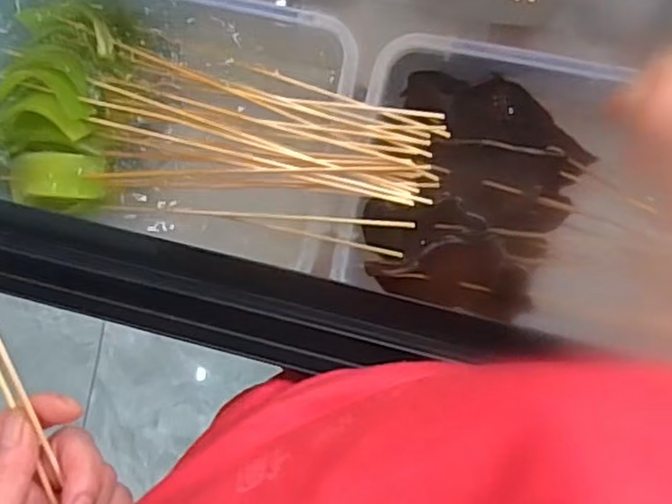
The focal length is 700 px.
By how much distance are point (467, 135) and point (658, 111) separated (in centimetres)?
16.6

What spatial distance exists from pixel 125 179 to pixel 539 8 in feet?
1.014

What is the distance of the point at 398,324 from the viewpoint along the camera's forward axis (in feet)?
1.450

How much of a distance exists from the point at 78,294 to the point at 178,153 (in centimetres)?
11.0

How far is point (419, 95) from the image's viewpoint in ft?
1.481

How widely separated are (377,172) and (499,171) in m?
0.090

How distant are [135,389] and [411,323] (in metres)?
0.943

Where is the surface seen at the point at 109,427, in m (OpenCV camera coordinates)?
(-0.413, 0.320, 1.267)

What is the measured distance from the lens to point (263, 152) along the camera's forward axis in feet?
1.388

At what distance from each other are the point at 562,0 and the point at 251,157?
9.62 inches

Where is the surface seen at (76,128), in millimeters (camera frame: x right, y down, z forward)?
(-165, -79, 438)

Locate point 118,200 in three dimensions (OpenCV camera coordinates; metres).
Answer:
(-0.148, -0.036, 0.470)

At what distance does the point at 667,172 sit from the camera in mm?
277

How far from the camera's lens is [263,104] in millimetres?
426

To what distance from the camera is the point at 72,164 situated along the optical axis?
0.454 m

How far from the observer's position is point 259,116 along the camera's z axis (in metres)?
0.425

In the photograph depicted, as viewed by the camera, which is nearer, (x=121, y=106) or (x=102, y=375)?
(x=121, y=106)

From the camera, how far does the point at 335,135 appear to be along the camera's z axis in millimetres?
412

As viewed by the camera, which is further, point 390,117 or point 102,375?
point 102,375

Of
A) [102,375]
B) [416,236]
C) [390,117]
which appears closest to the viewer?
[390,117]

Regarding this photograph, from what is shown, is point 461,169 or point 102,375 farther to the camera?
point 102,375

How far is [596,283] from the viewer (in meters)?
0.441

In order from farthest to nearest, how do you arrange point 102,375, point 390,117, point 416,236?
point 102,375
point 416,236
point 390,117
